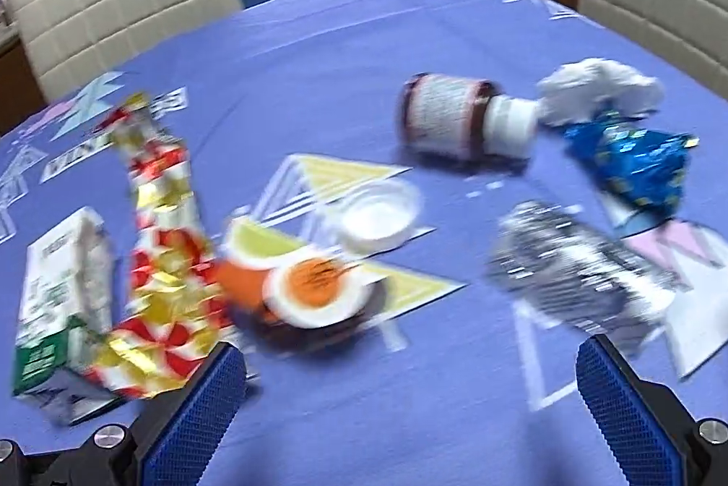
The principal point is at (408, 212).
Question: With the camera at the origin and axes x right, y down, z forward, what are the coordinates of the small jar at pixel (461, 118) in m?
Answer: 0.024, -0.050, 0.214

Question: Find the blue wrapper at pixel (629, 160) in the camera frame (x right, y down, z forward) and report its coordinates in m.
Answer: 0.105, -0.028, 0.195

